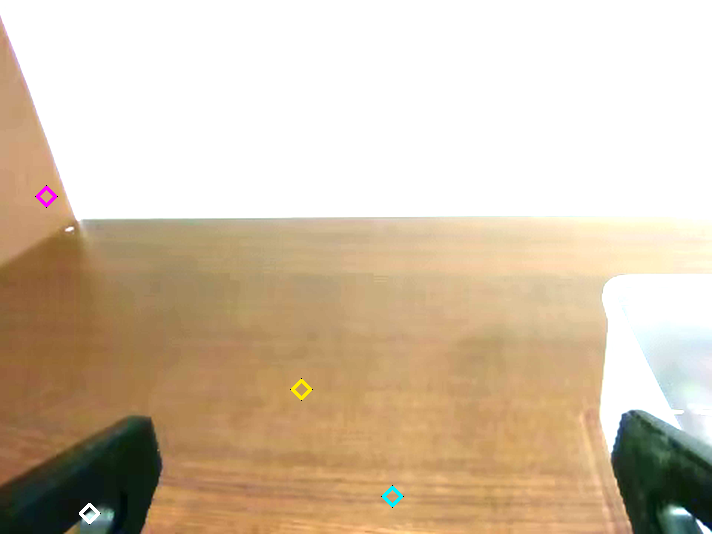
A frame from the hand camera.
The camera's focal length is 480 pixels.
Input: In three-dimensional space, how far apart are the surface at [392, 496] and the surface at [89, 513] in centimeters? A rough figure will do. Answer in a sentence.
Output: The vector from the surface at [392, 496] to the surface at [89, 513] has a length of 23 centimetres.
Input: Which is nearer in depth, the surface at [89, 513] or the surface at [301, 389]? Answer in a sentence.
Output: Comparing the surface at [89, 513] and the surface at [301, 389], the smaller distance from the camera belongs to the surface at [89, 513].
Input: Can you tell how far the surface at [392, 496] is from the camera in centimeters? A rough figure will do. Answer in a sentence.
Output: The scene depth at the surface at [392, 496] is 28 centimetres.
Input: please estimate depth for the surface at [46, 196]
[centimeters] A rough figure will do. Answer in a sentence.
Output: From the lens, the surface at [46, 196] is about 70 centimetres away.
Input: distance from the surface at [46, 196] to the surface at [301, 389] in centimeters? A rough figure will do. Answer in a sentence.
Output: The direct distance between the surface at [46, 196] and the surface at [301, 389] works out to 55 centimetres.
